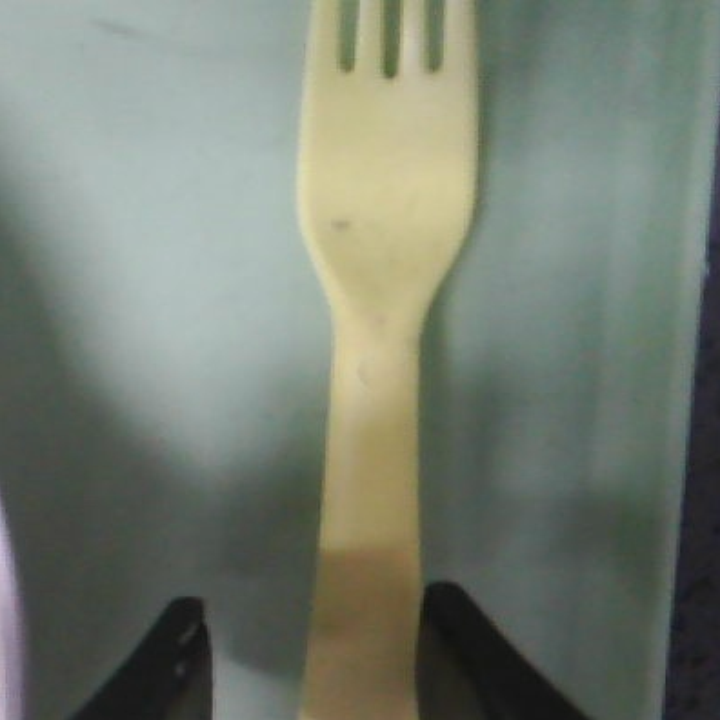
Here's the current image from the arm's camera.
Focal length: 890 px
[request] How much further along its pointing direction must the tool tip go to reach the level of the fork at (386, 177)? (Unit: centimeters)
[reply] 3.3 cm.
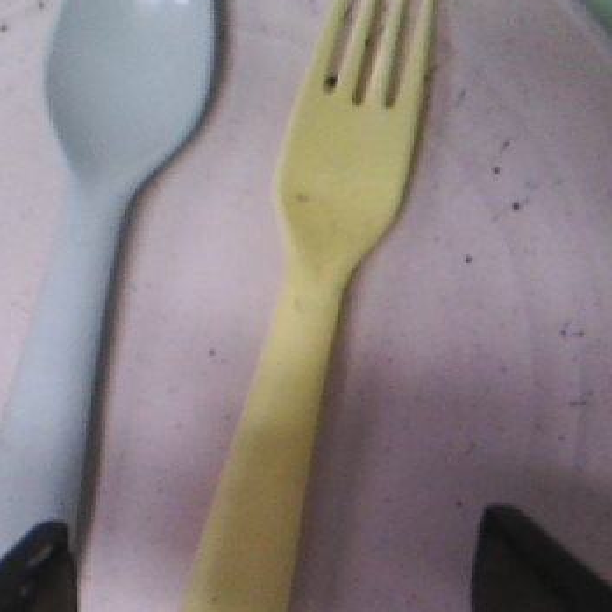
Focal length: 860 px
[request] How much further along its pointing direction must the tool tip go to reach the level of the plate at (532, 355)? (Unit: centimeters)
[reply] 6.0 cm.
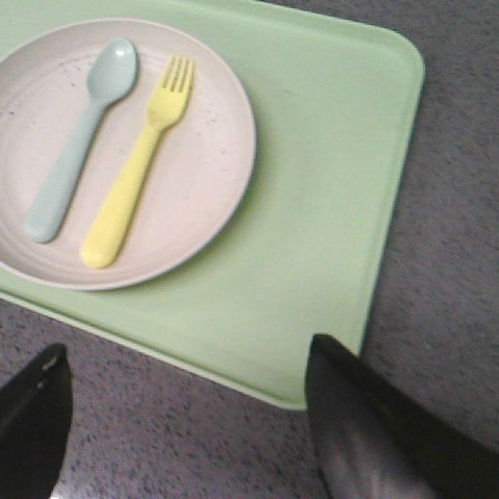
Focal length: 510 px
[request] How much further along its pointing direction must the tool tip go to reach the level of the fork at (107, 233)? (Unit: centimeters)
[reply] 19.8 cm.
